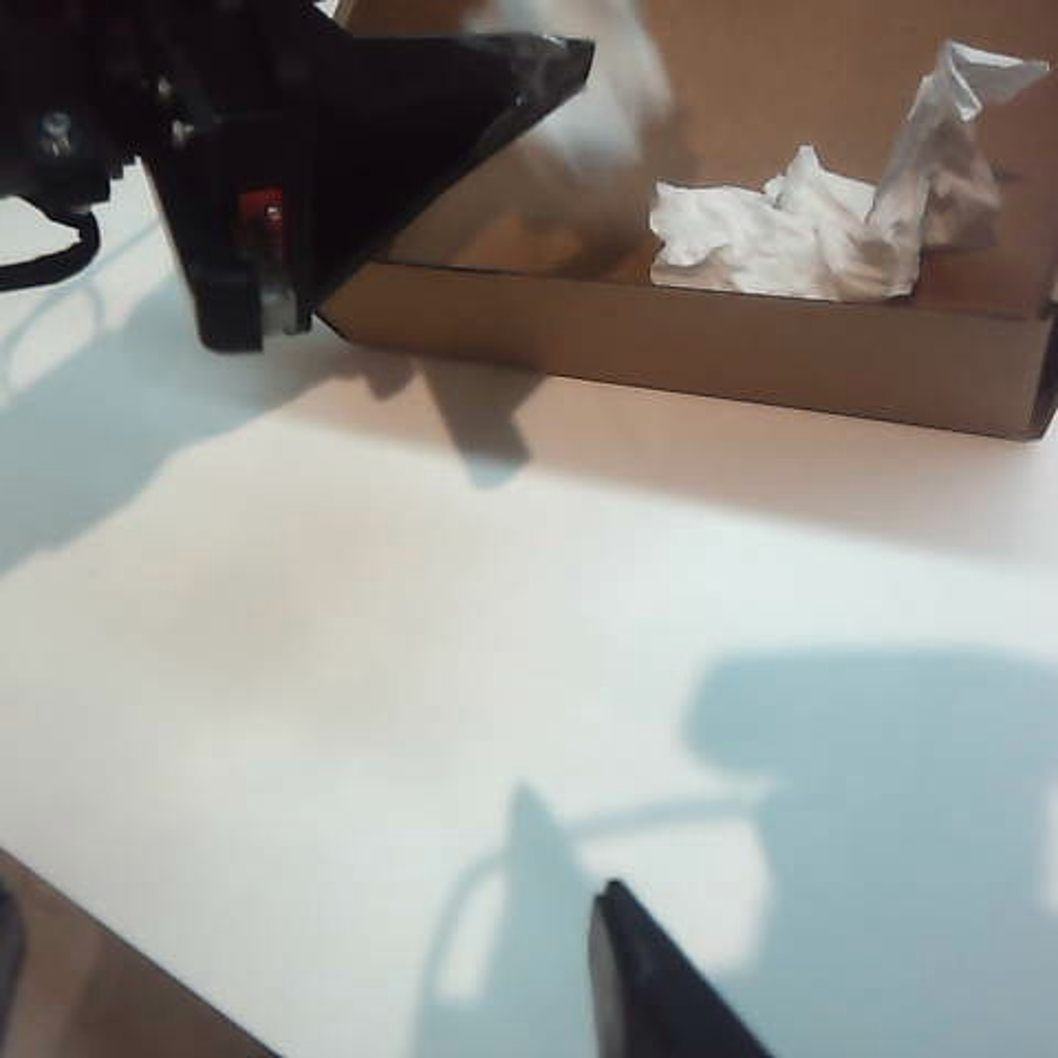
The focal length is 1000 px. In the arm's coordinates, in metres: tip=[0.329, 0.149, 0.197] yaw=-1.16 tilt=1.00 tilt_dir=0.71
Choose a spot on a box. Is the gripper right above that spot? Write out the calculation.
Box: pixel (503, 243)
Going straight down, the gripper lands at: (670, 936)
Gap right in the picture ≈ -0.034 m
Gap up in the picture ≈ 0.205 m
Picture right, in the arm's axes = (cos(yaw), sin(yaw)) = (cos(-1.16), sin(-1.16)) = (0.399, -0.917)
Picture up, in the arm's axes = (-sin(yaw), cos(yaw)) = (0.917, 0.399)
Move = gap right · picture right + gap up · picture up = -0.034 · (0.399, -0.917) + 0.205 · (0.917, 0.399) = (0.174, 0.113) m
New position = tip + move = (0.329, 0.149) + (0.174, 0.113) = (0.503, 0.262) m
Distance to move = √(0.174² + 0.113²) = 0.207 m
Lined up (within 0.02 m)? 0.207 ≥ 0.02, so no
